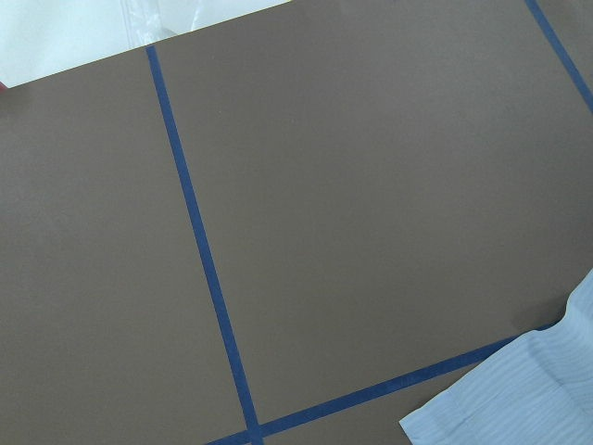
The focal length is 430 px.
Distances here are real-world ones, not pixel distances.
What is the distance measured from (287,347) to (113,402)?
0.155 m

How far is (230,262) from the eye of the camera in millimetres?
394

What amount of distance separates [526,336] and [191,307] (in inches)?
11.35

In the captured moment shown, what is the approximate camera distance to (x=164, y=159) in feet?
1.397

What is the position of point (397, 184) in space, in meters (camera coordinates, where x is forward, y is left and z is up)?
(0.407, -0.095, 0.039)

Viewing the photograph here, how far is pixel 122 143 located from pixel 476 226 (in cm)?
35.1

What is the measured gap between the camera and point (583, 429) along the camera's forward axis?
341mm

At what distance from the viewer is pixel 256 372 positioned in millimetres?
367

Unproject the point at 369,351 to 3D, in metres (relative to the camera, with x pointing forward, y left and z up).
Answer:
(0.367, -0.061, -0.108)

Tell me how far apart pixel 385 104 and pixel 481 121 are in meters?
0.094

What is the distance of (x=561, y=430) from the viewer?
34.2 centimetres

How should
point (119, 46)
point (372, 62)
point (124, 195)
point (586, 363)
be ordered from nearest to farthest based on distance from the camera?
1. point (586, 363)
2. point (124, 195)
3. point (372, 62)
4. point (119, 46)

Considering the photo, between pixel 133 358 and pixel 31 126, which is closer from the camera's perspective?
pixel 133 358

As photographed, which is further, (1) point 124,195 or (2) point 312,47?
(2) point 312,47

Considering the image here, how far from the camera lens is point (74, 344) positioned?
38.0cm

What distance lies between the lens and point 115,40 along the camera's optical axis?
56.9cm

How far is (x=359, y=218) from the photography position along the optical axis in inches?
15.74

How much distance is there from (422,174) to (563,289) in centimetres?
15.7

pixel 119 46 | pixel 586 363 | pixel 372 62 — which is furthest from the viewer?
pixel 119 46

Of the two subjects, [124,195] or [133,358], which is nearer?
[133,358]

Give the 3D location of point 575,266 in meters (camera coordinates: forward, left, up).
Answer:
(0.379, -0.246, -0.037)

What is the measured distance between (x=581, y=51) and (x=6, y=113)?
598 mm

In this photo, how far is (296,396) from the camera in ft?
1.181
